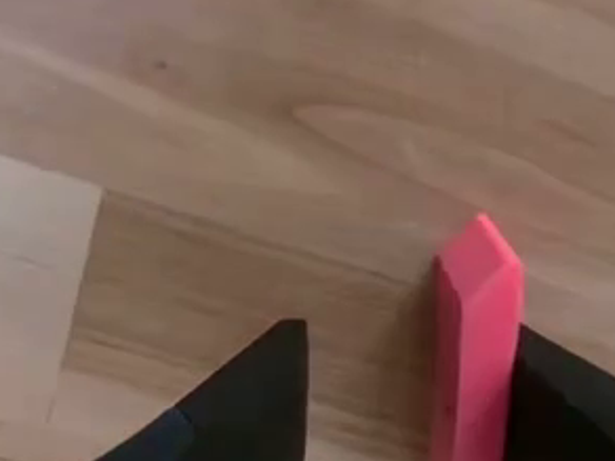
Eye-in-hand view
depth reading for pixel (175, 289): 10.1 cm
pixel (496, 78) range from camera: 9.1 cm
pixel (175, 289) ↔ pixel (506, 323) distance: 4.7 cm
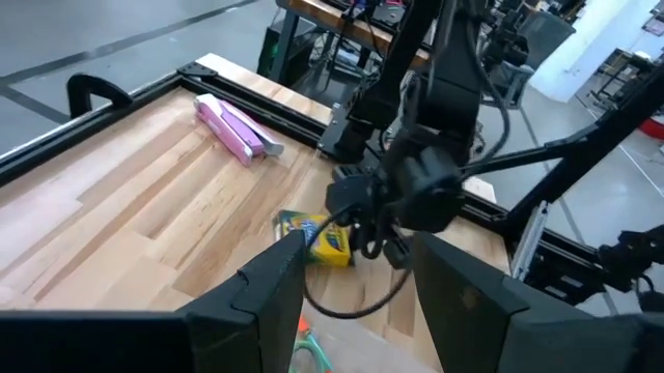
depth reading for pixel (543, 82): 463.5 cm
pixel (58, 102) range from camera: 173.0 cm
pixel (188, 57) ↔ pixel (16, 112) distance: 117.4 cm
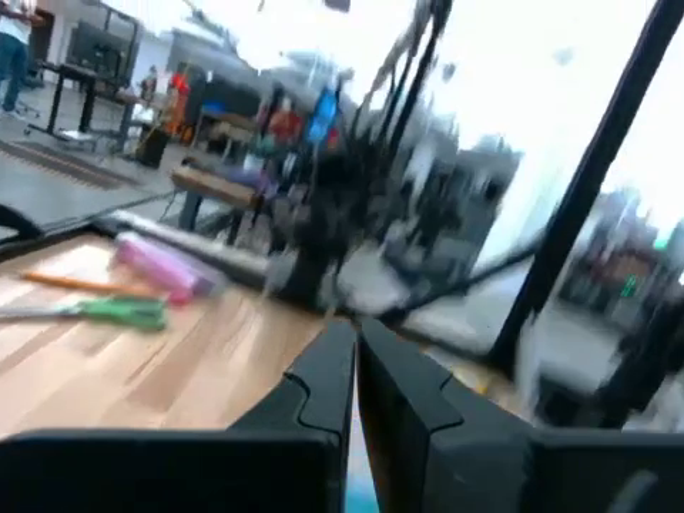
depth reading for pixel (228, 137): 515.3 cm
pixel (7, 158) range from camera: 419.0 cm
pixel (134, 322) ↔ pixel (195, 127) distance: 510.7 cm
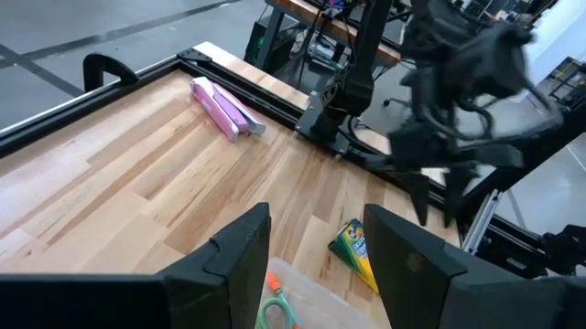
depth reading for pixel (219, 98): 60.9 cm
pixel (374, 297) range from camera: 45.7 cm
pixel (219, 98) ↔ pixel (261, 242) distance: 56.8 cm
